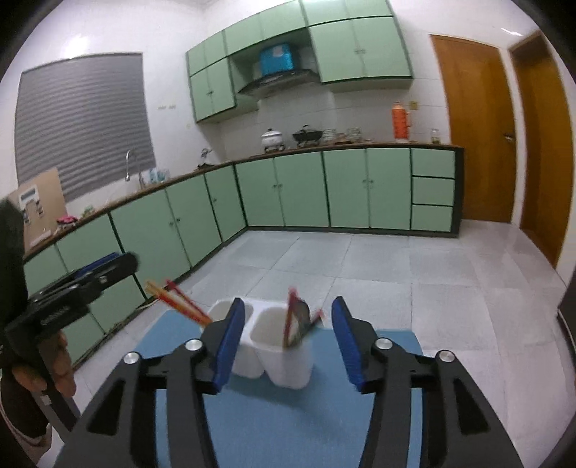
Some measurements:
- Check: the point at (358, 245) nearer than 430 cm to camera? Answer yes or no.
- Yes.
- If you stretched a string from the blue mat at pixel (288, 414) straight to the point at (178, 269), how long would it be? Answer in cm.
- It's about 163.0 cm.
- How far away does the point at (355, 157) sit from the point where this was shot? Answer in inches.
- 64.6 in or so.
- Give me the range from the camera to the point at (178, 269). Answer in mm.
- Approximately 1624 mm.
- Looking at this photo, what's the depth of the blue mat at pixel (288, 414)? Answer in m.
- It's roughly 0.251 m from the lens.
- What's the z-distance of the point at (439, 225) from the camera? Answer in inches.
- Close to 61.5 in.
